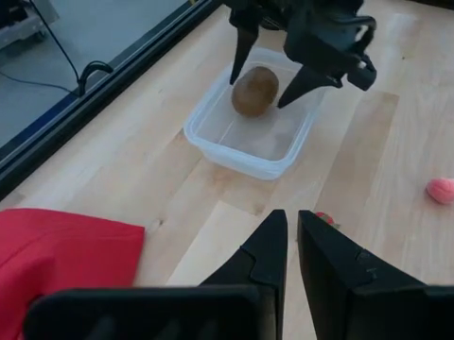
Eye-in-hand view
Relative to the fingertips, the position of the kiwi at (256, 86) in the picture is higher.
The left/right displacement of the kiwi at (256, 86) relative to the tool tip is 22 millimetres to the left.
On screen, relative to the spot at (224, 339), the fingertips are higher.
